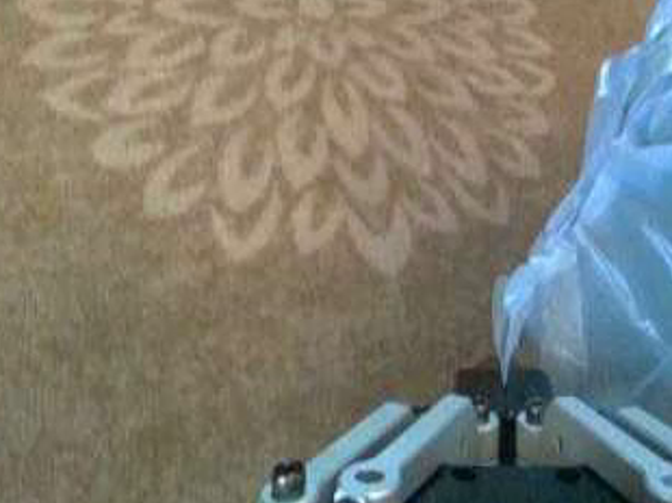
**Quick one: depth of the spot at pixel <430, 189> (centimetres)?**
Depth: 52.5 cm.

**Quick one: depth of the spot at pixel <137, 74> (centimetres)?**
Depth: 54.4 cm.

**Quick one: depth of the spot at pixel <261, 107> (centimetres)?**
Depth: 54.5 cm.

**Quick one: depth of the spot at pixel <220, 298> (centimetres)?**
Depth: 45.3 cm.

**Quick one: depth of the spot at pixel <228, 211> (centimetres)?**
Depth: 48.9 cm.

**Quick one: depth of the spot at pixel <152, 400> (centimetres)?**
Depth: 41.4 cm.

